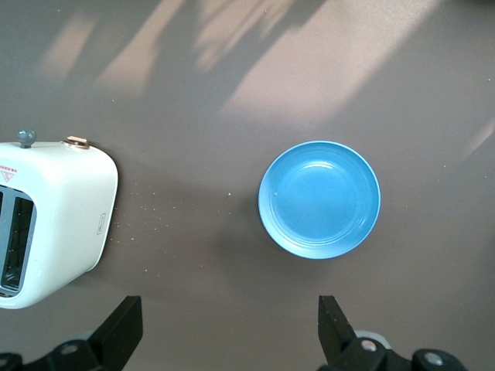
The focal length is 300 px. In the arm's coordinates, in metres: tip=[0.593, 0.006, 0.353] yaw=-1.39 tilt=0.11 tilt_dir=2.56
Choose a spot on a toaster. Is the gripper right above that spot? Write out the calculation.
Toaster: at (57, 185)
Where the gripper would land: (259, 191)
Gap right in the picture ≈ -0.252 m
Gap up in the picture ≈ 0.035 m
Picture right, in the arm's axes = (cos(yaw), sin(yaw)) = (cos(-1.39), sin(-1.39)) = (0.180, -0.984)
Picture up, in the arm's axes = (-sin(yaw), cos(yaw)) = (0.984, 0.180)
Move = gap right · picture right + gap up · picture up = -0.252 · (0.180, -0.984) + 0.035 · (0.984, 0.180) = (-0.011, 0.254) m
Target = tip + move = (0.593, 0.006) + (-0.011, 0.254) = (0.582, 0.260) m
Length of the move = √((-0.011)² + 0.254²) = 0.254 m
Lined up (within 0.02 m)? 0.254 ≥ 0.02, so no
